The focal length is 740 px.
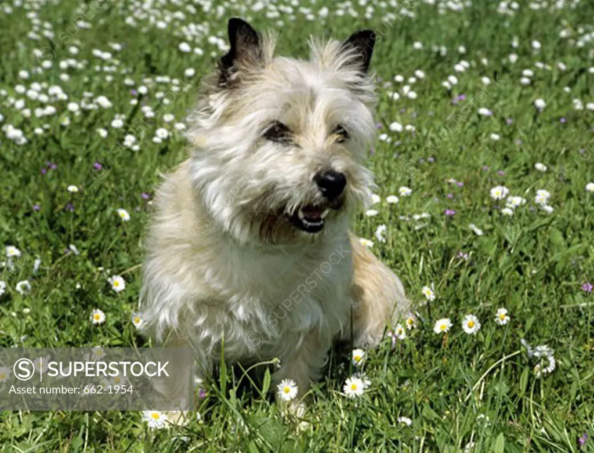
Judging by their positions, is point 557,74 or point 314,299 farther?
point 557,74

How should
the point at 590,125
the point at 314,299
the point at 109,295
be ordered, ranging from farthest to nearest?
1. the point at 590,125
2. the point at 109,295
3. the point at 314,299

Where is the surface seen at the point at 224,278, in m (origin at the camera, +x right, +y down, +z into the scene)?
(-0.30, 0.21, 3.05)

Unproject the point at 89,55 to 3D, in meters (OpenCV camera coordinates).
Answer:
(-1.97, -1.62, 7.03)

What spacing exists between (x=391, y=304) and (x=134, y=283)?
1.32 meters

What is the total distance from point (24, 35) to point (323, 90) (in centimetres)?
567

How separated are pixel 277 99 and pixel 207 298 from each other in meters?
0.86

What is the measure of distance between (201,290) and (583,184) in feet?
10.2

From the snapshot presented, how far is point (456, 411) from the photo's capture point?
9.29ft

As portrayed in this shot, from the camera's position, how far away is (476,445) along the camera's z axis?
261cm

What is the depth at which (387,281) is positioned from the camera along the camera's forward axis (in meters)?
3.64

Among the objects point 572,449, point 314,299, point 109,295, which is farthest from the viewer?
point 109,295

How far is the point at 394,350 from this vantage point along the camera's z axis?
10.7 feet

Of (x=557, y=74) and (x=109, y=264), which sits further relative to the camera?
(x=557, y=74)

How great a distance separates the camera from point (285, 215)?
2.91 metres

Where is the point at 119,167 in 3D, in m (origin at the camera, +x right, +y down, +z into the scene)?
(-1.16, -0.39, 4.85)

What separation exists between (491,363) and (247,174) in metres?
1.33

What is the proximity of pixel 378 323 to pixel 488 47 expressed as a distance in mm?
5142

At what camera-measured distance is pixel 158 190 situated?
3381 millimetres

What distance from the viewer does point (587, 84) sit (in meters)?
7.04

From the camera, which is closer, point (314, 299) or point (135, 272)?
point (314, 299)

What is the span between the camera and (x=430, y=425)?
2.81 meters

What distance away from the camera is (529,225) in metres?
4.12
